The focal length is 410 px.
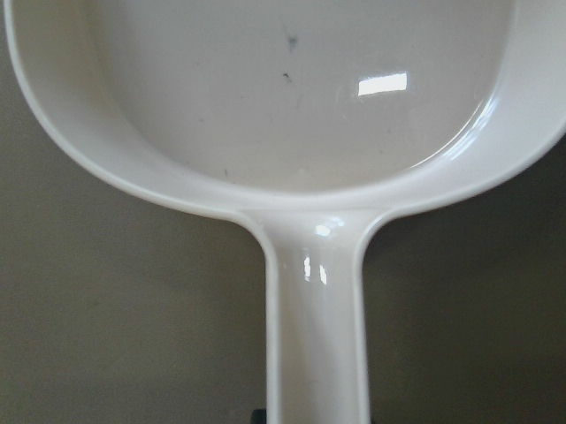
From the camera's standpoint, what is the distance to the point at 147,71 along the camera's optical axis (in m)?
0.20

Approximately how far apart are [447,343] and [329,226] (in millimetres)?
111

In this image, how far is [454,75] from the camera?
7.63 inches

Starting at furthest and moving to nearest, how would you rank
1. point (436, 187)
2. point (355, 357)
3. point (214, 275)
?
1. point (214, 275)
2. point (436, 187)
3. point (355, 357)

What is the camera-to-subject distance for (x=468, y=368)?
212 mm

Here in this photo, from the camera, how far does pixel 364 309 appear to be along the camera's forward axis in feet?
0.69

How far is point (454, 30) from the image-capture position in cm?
19.3

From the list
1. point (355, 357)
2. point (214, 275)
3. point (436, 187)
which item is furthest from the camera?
point (214, 275)

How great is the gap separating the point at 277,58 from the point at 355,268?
4.26 inches

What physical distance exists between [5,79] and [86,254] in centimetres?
9.8

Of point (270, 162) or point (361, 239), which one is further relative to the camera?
point (270, 162)

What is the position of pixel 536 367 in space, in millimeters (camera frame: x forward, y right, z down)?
(212, 131, 79)

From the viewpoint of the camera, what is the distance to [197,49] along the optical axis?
0.19 meters

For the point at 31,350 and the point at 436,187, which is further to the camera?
the point at 31,350

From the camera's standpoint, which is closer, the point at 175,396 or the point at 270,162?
the point at 270,162

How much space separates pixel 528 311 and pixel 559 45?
0.13m

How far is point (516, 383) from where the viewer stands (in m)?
0.21

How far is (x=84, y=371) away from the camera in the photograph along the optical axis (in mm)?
216

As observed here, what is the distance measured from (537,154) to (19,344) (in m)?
0.27

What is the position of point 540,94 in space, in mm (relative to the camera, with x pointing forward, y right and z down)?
(180, 113, -53)

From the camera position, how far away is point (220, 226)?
211 mm

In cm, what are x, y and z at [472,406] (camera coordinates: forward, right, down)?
(21.3, 9.8, 10.0)
